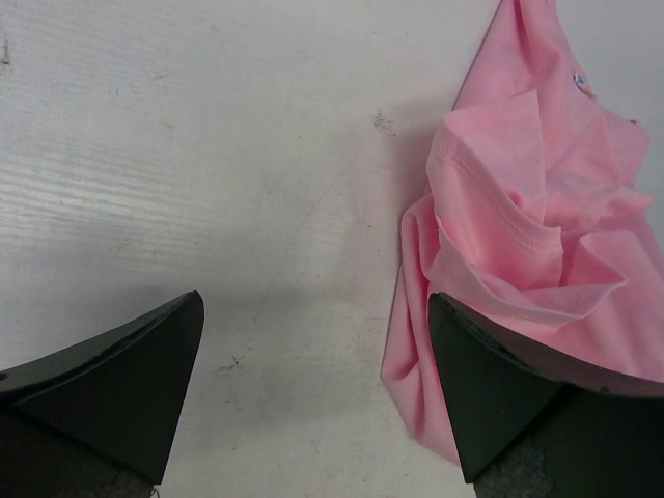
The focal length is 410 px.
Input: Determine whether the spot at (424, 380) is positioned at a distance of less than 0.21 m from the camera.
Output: no
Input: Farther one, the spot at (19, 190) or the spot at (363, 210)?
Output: the spot at (363, 210)
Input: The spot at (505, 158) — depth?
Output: 0.232 m
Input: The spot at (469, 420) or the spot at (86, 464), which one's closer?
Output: the spot at (86, 464)
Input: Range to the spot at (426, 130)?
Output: 0.279 m
